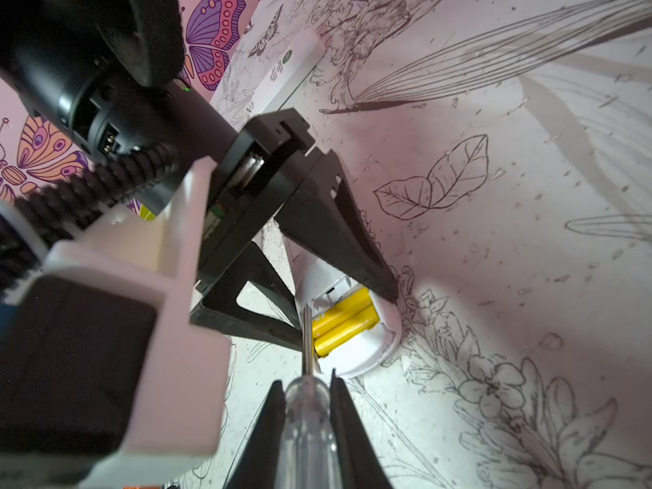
Query: Out of the spot at (208, 137) and the spot at (468, 157), which is closer in?
Result: the spot at (208, 137)
Query: Would you say the spot at (472, 190) lies more than 6 cm from where the camera is? (yes/no)
Result: yes
Query: Check which of the spot at (16, 256) and the spot at (388, 346) is farther from the camera.
Result: the spot at (388, 346)
Query: How much more distant than the spot at (535, 116) is the spot at (216, 41)?
Result: around 41.7 cm
Query: How far does the spot at (208, 137) sit from the spot at (216, 41)?
Result: around 58.8 cm
Query: The spot at (388, 346) is how far from the spot at (472, 190)?
Result: around 8.4 cm
